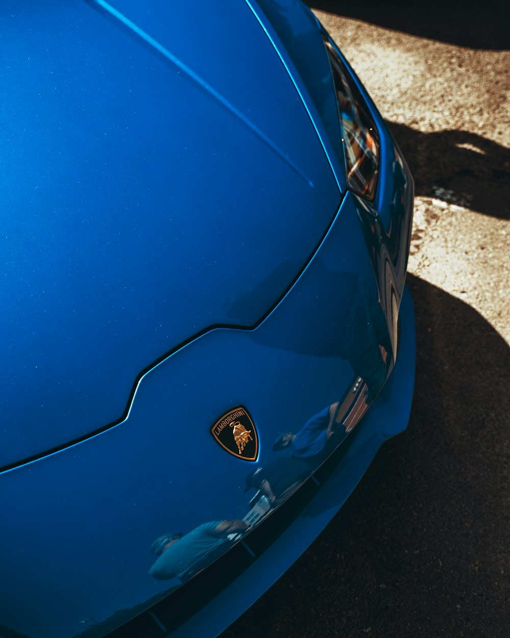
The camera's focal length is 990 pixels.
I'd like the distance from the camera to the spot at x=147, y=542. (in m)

The spot at x=147, y=542 sits about 1.21 metres away.

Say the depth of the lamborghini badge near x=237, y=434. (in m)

The depth is 1.25 metres.

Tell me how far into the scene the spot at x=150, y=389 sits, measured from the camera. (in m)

1.23 metres from the camera.

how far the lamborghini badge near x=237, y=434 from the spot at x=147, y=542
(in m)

Roughly 0.17 metres.

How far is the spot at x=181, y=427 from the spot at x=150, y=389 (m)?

Just about 0.06 metres.

